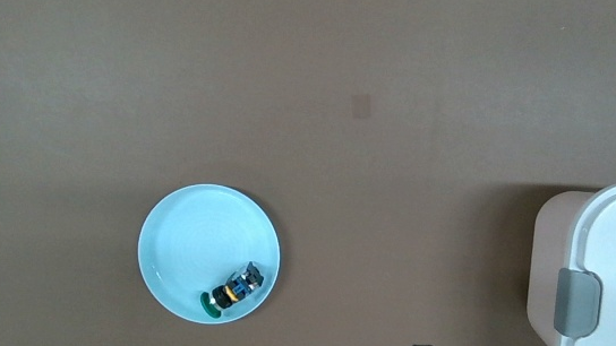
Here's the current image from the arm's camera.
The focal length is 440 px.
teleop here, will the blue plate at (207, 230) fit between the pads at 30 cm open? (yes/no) Yes.
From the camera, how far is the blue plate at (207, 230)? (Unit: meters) Around 0.575 m.
